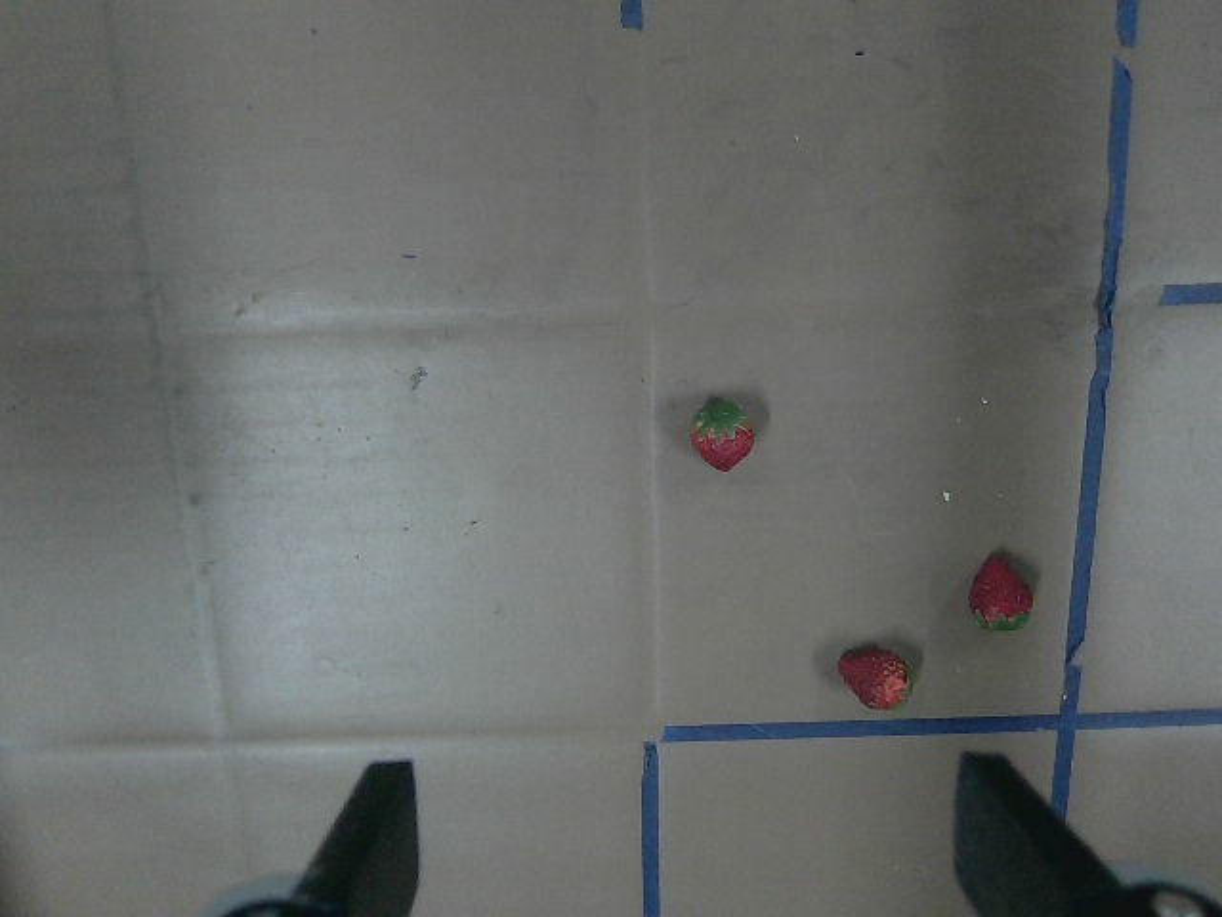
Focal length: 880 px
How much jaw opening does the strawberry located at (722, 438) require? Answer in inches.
1.3 inches

